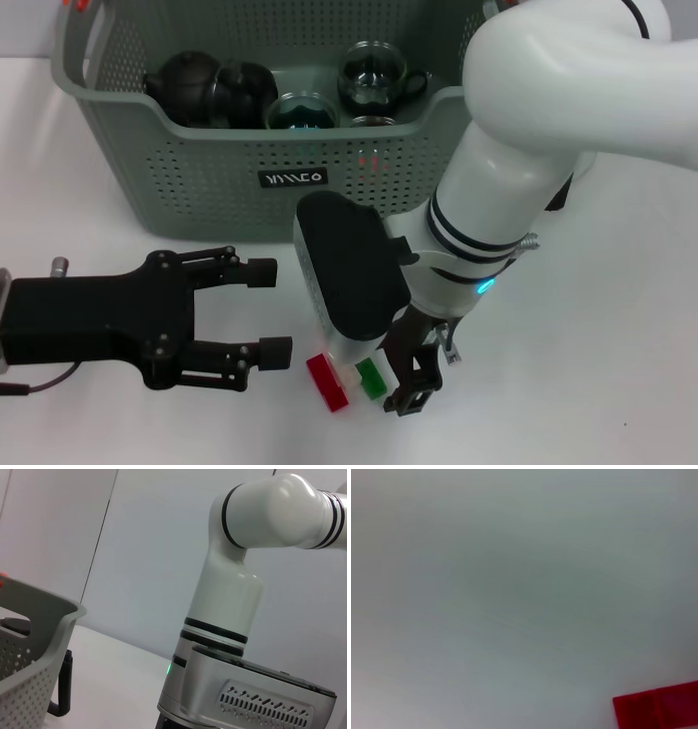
distance from camera to the red block at <682, 705>? -> 18.5 cm
I want to know how far the surface at <405, 513> is from the camera. -> 20.9 cm
If I'm looking through this camera, how far away is the surface at <378, 535>? -> 20.7 cm
I'd like the distance from the camera to the surface at <548, 618>. -> 19.8 cm
Is the surface at <416, 614> more than 40 cm from where the picture was taken? -> No
So how far away from us is the surface at <491, 558> in this picture? -> 20.4 cm
Find the depth of the surface at <435, 700>. -> 19.4 cm
